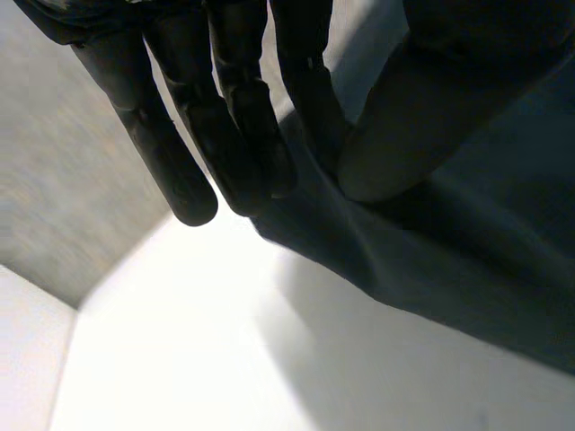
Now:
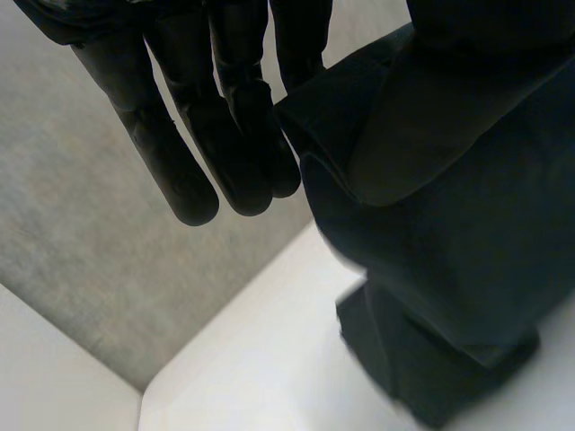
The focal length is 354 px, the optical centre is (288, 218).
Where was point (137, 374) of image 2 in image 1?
[70, 289]
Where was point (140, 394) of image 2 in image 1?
[74, 310]
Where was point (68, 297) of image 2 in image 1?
out of view
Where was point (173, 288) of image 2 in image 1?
[108, 187]
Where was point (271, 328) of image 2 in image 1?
[228, 222]
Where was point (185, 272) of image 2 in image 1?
[121, 168]
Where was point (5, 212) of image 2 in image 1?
out of view
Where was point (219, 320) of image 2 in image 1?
[167, 225]
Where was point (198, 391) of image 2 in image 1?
[139, 299]
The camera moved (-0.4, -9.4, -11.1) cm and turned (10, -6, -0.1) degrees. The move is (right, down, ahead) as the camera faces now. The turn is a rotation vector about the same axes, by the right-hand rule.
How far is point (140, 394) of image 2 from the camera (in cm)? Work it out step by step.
Same point in image 1: (74, 310)
Lens distortion: small
Corrected for the turn = (74, 310) rotated by (-10, 6, 0.1) degrees = (110, 372)
Shift in x = 110 − 140 = -30 px
Pixels from centre = 110 − 288 = -178 px
Depth = (focal length × move right − pixels from centre × move ahead) / shift = (354 × (-0.4) − (-178) × (-11.1)) / (-30) = (-141.6 − 1975.8) / (-30) = -2117.4 / (-30) = 70.6 cm
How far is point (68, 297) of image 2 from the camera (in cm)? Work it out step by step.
Same point in image 1: out of view, so can't triangulate
Depth ≈ 68.7 cm
